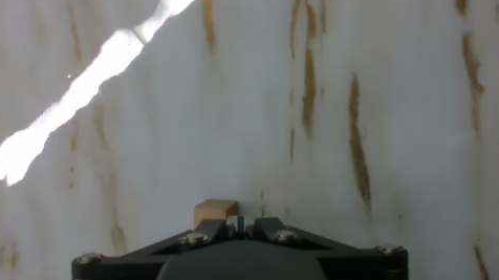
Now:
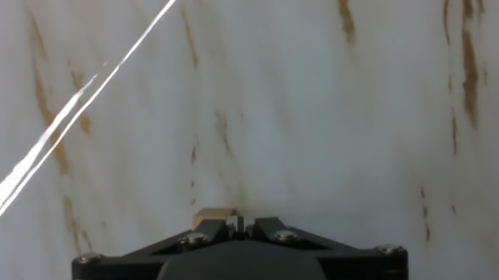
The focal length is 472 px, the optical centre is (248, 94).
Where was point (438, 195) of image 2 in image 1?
[274, 198]
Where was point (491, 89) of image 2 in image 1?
[326, 105]
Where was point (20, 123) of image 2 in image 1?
out of view
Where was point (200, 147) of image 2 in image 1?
[80, 137]
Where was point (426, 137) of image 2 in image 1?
[267, 145]
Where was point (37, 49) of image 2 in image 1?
out of view
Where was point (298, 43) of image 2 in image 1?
[166, 48]
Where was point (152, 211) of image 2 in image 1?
[38, 191]
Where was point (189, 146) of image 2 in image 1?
[70, 135]
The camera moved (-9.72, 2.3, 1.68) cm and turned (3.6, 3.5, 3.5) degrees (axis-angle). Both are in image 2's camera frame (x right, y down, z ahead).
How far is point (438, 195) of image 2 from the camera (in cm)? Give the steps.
Same point in image 1: (274, 198)
Lens distortion: small
With the camera's turn undone = (274, 198) rotated by (-3.6, -3.5, -3.5) degrees = (253, 228)
Parallax in x = 253 - 438 = -185 px
Pixels from centre = 253 - 248 = 5 px
Depth = (focal length × move right - pixels from centre × move ahead) / parallax = (472 × (-9.72) - 5 × 1.68) / (-185) = (-4587.84 - 8.4) / (-185) = -4596.24 / (-185) = 24.8 cm
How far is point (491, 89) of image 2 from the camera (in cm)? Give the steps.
Same point in image 1: (326, 105)
Lens distortion: small
With the camera's turn undone = (326, 105) rotated by (-3.6, -3.5, -3.5) degrees = (298, 131)
Parallax in x = 298 - 491 = -193 px
Pixels from centre = 298 - 248 = 50 px
Depth = (focal length × move right - pixels from centre × move ahead) / parallax = (472 × (-9.72) - 50 × 1.68) / (-193) = (-4587.84 - 84) / (-193) = -4671.84 / (-193) = 24.2 cm
